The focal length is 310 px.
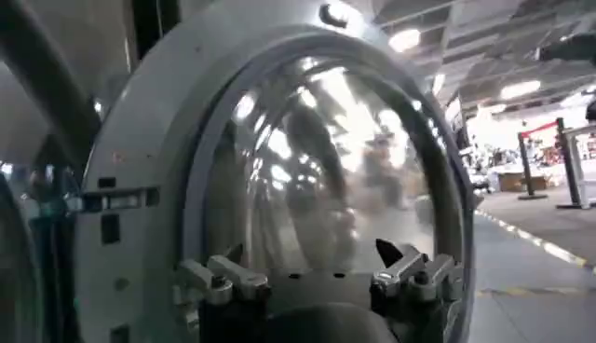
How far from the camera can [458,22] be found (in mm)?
5712

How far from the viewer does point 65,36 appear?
9.60 inches

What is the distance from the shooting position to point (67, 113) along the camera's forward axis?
236 millimetres

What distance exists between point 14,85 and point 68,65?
39 millimetres

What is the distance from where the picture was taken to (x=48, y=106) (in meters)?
0.229

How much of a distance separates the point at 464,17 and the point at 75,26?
677.3 cm

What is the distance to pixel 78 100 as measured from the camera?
9.50 inches

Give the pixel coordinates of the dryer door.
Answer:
(317,176)

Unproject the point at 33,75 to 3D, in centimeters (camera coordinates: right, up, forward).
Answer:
(-19.4, 7.3, 22.4)

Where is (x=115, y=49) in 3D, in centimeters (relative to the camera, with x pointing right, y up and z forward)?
(-17.2, 11.8, 28.7)

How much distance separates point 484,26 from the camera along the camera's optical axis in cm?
587.5

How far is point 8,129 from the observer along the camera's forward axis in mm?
213

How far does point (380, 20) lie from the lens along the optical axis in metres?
5.707
